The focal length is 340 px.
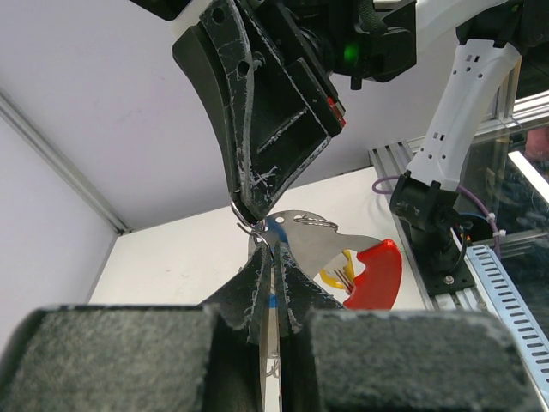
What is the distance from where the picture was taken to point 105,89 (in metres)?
0.688

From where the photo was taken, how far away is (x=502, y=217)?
56.5 cm

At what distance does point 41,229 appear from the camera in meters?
0.746

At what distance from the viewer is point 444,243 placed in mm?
530

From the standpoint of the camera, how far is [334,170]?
857 mm

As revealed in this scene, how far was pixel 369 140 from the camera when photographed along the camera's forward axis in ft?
2.610

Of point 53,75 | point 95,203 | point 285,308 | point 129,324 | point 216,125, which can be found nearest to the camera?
point 129,324

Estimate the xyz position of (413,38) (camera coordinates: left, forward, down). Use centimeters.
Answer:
(-11.8, 28.2, -14.5)

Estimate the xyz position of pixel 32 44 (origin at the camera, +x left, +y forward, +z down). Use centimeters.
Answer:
(45.9, 62.9, -31.2)

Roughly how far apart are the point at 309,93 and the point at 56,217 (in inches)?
31.68

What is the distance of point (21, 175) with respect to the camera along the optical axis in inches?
28.72

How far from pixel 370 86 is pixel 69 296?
32.20 inches

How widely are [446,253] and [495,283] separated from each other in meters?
0.078

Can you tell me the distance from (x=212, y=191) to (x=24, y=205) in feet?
1.357

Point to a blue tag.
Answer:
(276,229)

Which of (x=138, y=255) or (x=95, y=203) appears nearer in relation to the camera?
(x=138, y=255)

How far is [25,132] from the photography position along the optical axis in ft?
2.455

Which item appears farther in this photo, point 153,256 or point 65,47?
point 153,256
